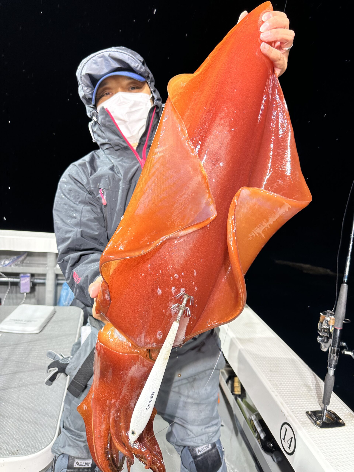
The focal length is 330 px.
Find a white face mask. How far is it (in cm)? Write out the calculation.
Position in the image: (129, 113)
Edges: (119, 91), (140, 137)
Apparent span = sqrt((140 - 119)^2 + (137 - 91)^2) = 51 px
Actual span: about 14.4 cm
Distance from the camera = focal length * actual span / apparent span = 330 * 14.4 / 51 = 93.2 cm
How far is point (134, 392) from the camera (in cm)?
53.8
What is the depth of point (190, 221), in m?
0.451
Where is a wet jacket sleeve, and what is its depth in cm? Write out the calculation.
Position in the image: (78, 231)
Edges: (74, 163), (85, 305)
Apparent span = sqrt((85 - 74)^2 + (305 - 163)^2) = 142 px
Actual span: about 34.7 cm
Distance from the camera = focal length * actual span / apparent span = 330 * 34.7 / 142 = 80.6 cm
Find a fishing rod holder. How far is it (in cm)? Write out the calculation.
Position in the image: (327, 420)
Edges: (306, 413), (345, 424)
Apparent span = sqrt((345 - 306)^2 + (424 - 413)^2) = 41 px
Actual span: about 10.5 cm
Distance from the camera = focal length * actual span / apparent span = 330 * 10.5 / 41 = 84.5 cm
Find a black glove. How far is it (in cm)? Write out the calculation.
Position in the image: (56, 366)
Edges: (48, 384), (62, 354)
Apparent span = sqrt((62 - 48)^2 + (384 - 354)^2) = 33 px
Actual span: about 9.9 cm
Distance from the camera = focal length * actual span / apparent span = 330 * 9.9 / 33 = 99.0 cm
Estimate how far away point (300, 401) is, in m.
0.932
